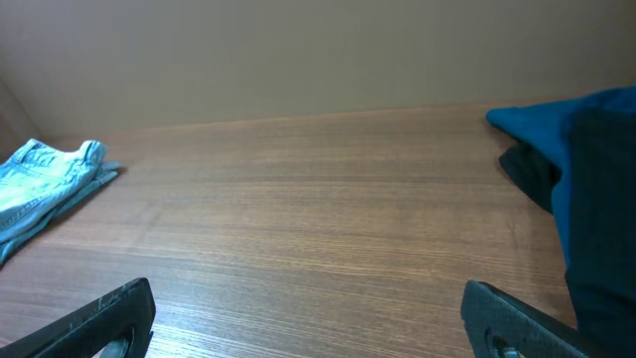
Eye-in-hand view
**Question:** Distance between end-effector fingertips and the garment at column 601, row 199 (inches)?
**Answer:** around 12.5in

